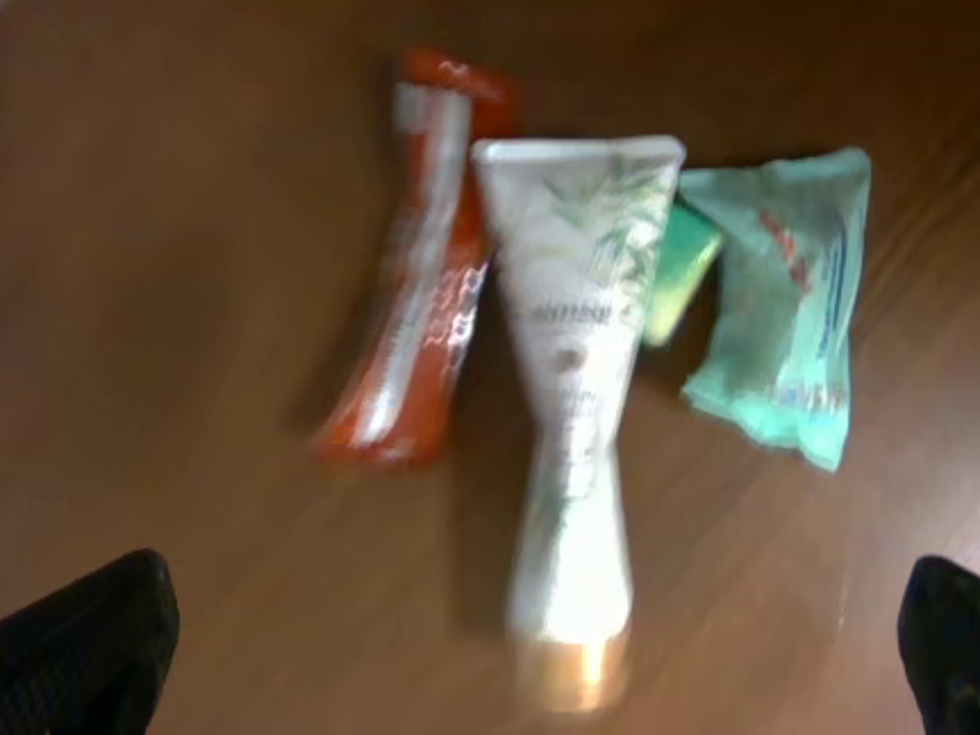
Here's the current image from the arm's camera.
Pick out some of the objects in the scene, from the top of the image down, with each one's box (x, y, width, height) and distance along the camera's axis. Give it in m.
- red snack wrapper: [318, 50, 198, 419], 0.296 m
- white tube: [473, 137, 211, 573], 0.270 m
- teal plastic packet: [680, 148, 191, 323], 0.272 m
- green object: [641, 205, 80, 143], 0.290 m

